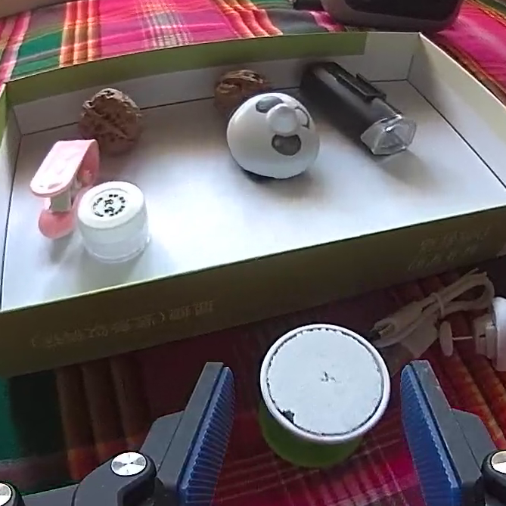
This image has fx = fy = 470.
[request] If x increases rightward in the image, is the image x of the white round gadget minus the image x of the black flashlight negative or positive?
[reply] Negative
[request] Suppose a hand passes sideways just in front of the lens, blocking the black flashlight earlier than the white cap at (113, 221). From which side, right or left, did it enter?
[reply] Right
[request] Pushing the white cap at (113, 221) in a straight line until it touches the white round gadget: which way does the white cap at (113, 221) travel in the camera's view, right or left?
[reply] Right
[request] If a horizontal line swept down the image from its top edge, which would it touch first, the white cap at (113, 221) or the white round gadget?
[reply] The white round gadget
